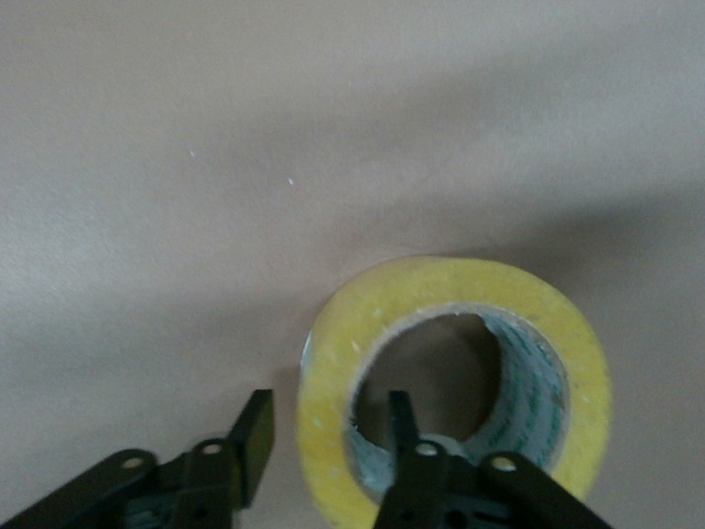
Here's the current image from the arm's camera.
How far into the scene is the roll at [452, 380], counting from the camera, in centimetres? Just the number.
19.4
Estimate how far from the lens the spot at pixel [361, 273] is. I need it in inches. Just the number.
7.1
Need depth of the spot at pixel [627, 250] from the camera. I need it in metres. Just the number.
0.202
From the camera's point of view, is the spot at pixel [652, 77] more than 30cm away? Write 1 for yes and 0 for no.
0
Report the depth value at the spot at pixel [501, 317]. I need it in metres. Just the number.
0.142
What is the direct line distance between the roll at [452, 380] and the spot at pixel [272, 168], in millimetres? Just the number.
122
